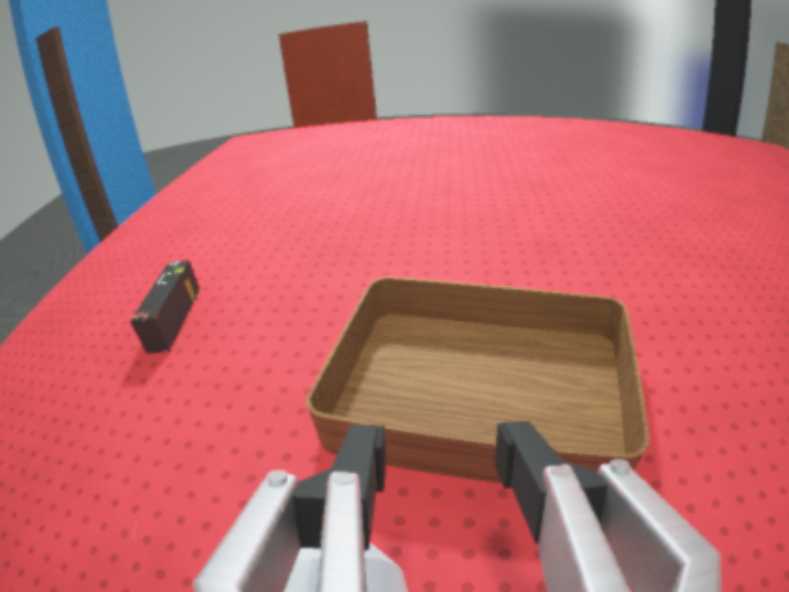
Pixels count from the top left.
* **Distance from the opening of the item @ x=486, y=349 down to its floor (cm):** 3.1
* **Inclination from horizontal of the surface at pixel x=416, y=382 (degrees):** 0
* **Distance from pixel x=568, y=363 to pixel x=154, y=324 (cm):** 28.5
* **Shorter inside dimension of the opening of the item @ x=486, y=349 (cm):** 11.8
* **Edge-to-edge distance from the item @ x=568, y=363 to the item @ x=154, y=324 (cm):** 14.6
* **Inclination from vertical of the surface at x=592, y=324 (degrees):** 1
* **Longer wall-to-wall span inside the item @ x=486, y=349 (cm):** 16.4
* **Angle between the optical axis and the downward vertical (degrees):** 55
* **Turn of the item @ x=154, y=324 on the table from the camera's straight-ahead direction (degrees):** 1
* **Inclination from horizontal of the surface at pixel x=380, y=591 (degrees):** 47
